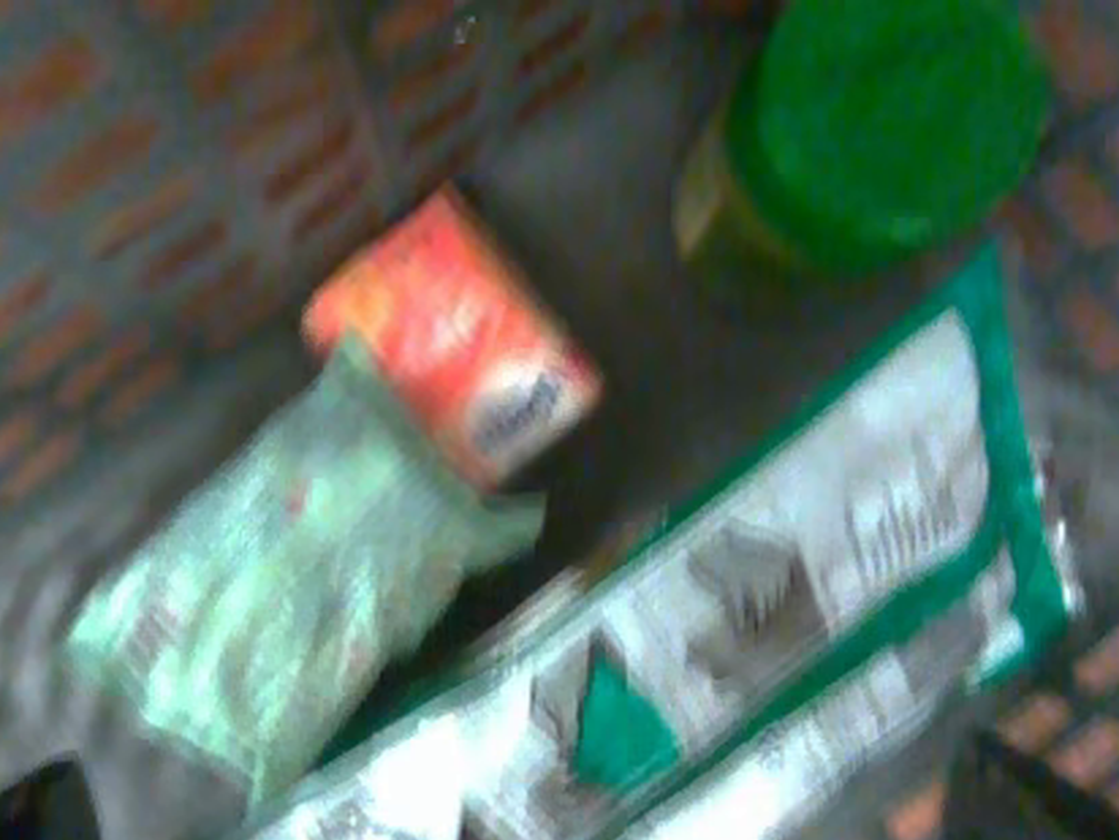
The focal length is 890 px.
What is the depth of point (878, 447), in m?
0.208
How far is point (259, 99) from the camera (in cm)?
15.5
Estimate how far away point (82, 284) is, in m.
0.171
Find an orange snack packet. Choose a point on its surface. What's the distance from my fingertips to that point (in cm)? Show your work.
Where the fingertips would meet: at (491, 803), depth: about 9.5 cm
Orange snack packet: at (482, 365), depth: about 25.1 cm
Forward = object depth - fingertip depth = 25.1 - 9.5 = 15.6 cm
Right of the fingertips: about -0.4 cm
Down from the fingertips: about -6.9 cm
Distance = sqrt(forward^2 + right^2 + down^2) = sqrt(15.6^2 + (-0.4)^2 + (-6.9)^2) = 17.1 cm
